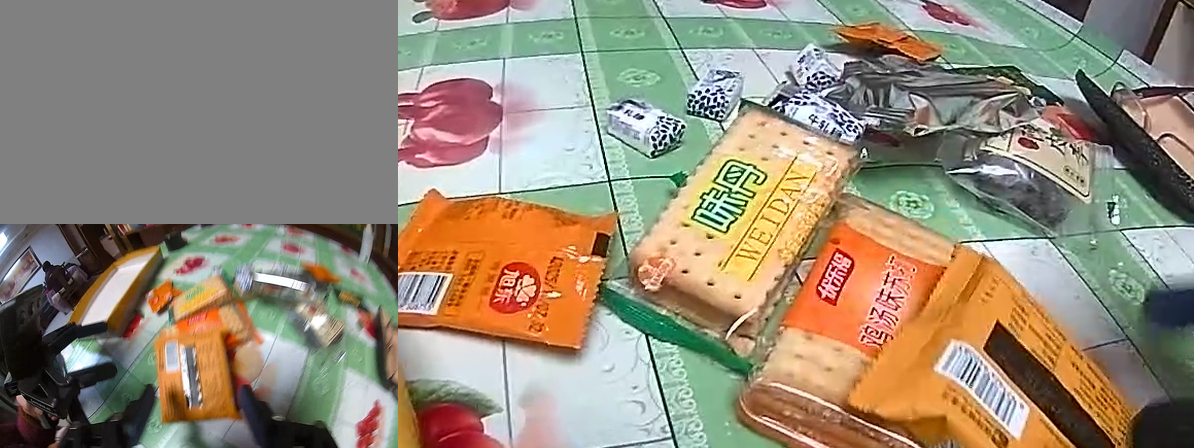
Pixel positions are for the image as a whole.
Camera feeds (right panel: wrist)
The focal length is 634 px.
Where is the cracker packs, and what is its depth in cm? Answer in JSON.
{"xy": [748, 222], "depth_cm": 21.1}
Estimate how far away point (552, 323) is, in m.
0.185
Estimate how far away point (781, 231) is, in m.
0.210
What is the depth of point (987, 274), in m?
0.190
